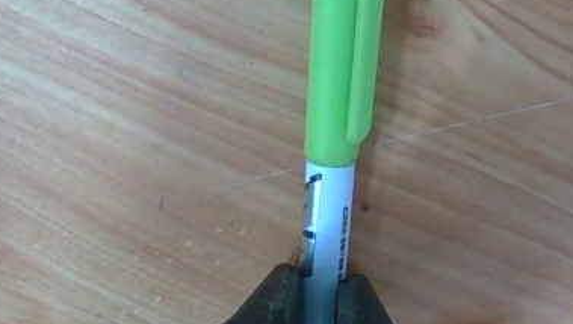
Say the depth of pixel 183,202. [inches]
Maybe 5.8 in.
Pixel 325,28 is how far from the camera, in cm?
The depth is 11.7 cm.
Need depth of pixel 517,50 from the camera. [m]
Estimated at 0.125 m.
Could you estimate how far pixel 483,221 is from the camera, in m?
Roughly 0.138 m from the viewpoint.
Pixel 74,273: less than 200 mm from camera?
yep
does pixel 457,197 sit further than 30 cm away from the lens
nope
